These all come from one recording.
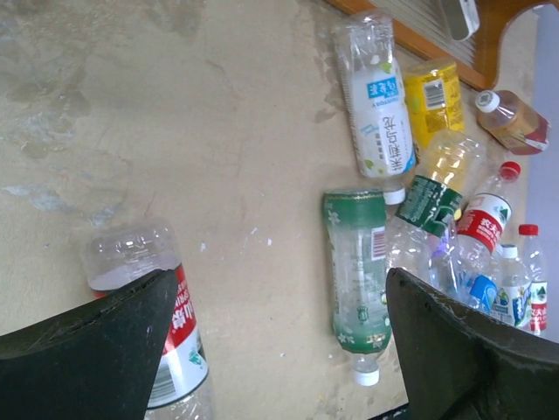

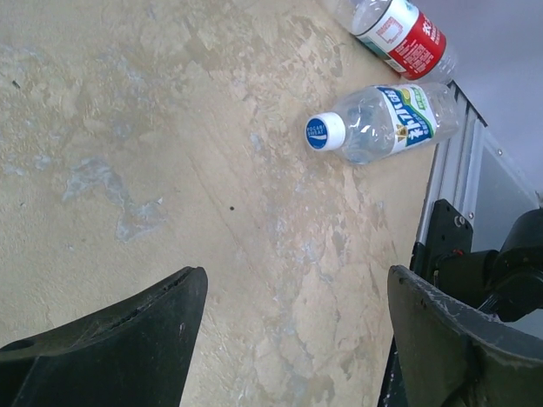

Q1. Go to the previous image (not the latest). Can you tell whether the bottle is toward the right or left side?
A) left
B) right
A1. B)

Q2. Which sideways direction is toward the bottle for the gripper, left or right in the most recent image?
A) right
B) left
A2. A)

